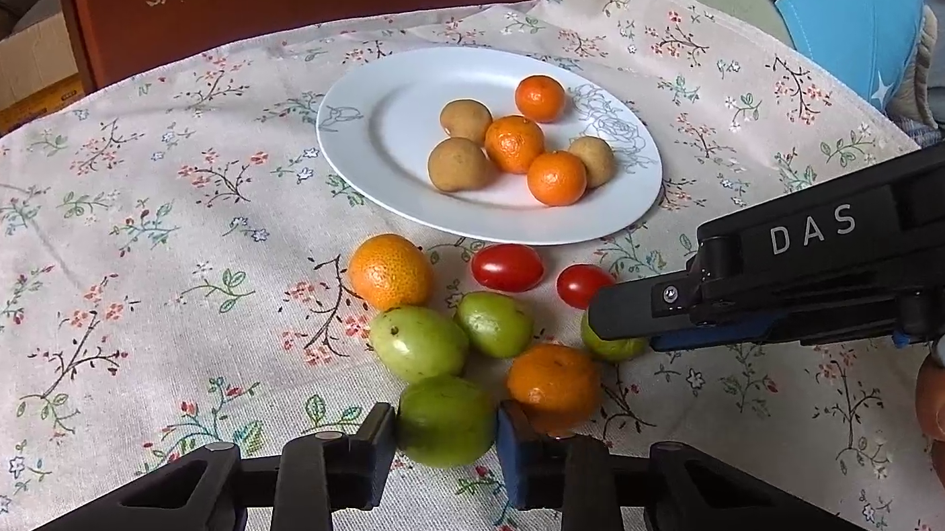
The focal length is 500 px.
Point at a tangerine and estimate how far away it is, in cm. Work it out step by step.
Position in the image: (390, 273)
Opposite edges: (348, 276), (430, 265)
Apparent size = √((430 − 348)² + (276 − 265)²) = 83 px
Physical size ≈ 3.2 cm
Depth = focal length × physical size ÷ apparent size = 500 × 3.2 ÷ 83 = 19.3 cm
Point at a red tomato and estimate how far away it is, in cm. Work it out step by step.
Position in the image: (499, 267)
Opposite edges: (471, 268), (544, 268)
Apparent size = 544 − 471 = 73 px
Physical size ≈ 3.1 cm
Depth = focal length × physical size ÷ apparent size = 500 × 3.1 ÷ 73 = 21.2 cm
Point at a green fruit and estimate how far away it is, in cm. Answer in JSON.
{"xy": [446, 418], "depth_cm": 14.2}
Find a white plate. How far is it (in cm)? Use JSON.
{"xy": [379, 130], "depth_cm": 27.6}
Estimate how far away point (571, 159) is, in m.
0.237
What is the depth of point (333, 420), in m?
0.171
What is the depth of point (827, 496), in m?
0.156
